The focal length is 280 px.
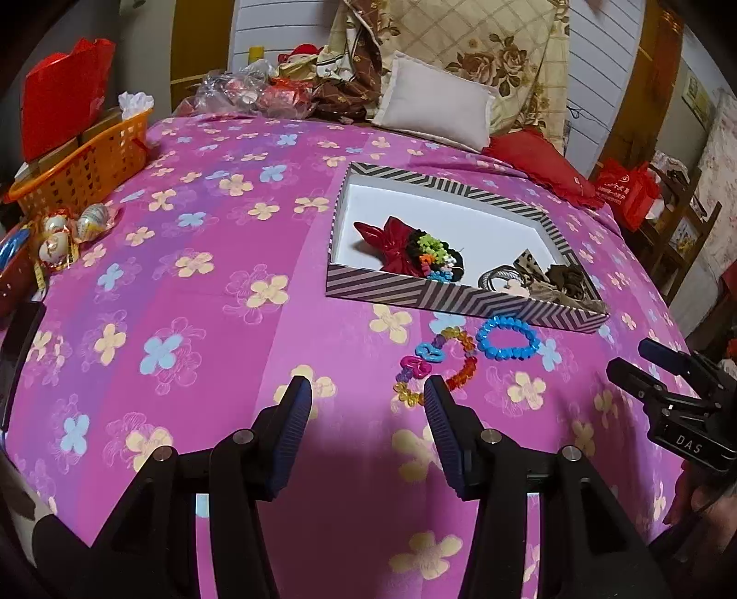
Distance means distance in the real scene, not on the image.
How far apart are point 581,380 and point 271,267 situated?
33.2cm

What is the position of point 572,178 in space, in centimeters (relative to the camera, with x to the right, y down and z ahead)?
(59.7, -38.6, 60.6)

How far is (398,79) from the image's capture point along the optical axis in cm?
75.1

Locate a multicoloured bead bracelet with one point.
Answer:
(435, 364)

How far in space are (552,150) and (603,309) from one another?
0.760 m

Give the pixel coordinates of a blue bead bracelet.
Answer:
(506,338)

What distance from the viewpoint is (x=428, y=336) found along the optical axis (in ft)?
0.756

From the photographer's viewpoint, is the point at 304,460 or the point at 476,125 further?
the point at 476,125

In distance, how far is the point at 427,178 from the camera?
36.7 centimetres

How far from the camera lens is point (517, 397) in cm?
20.4

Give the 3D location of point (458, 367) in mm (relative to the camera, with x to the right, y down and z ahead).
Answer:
(71, 46, 214)

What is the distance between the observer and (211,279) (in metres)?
0.229

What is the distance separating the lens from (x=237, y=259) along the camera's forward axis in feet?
0.822

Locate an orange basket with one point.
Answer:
(87, 166)

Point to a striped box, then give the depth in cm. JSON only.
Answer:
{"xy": [441, 299], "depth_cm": 23.3}

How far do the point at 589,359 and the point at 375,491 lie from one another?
270 millimetres

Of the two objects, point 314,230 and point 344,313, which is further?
point 314,230

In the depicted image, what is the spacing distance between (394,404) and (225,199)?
317 mm

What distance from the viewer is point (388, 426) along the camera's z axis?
0.176m

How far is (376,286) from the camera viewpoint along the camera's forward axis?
224 mm

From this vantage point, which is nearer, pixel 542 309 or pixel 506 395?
pixel 506 395
